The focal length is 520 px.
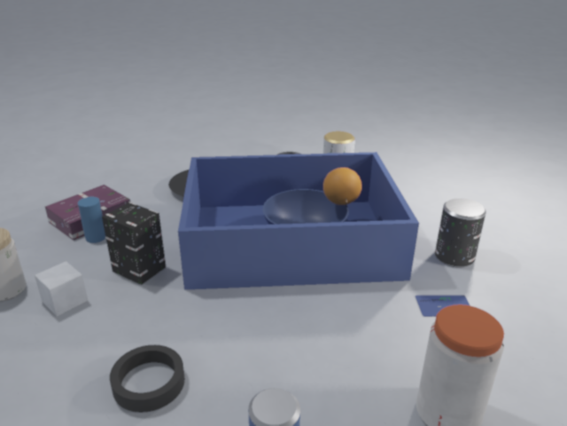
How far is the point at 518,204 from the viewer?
1177 millimetres

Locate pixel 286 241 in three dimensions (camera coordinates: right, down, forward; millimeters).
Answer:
(5, 48, 866)

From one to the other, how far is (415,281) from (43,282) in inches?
24.69

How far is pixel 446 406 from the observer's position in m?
0.625

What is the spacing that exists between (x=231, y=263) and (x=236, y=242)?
0.137ft

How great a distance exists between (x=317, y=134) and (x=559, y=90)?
1030 millimetres

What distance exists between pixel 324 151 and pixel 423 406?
2.317 ft

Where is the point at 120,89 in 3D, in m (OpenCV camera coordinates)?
(-0.617, -0.467, 1.941)

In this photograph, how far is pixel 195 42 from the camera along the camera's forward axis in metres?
2.671

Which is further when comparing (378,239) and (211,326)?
(378,239)

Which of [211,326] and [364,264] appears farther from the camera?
[364,264]

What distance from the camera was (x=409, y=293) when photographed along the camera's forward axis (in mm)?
898

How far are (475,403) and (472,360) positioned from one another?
0.069m

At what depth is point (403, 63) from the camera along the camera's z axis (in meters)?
2.291

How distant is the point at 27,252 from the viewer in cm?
99.4

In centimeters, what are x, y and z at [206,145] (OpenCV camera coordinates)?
(-21.7, -19.0, 146.3)

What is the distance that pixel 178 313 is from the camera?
84.5 centimetres

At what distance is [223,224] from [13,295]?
0.414 metres

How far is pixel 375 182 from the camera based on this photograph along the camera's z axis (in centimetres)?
110.7

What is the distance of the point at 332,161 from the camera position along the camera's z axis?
3.671 ft
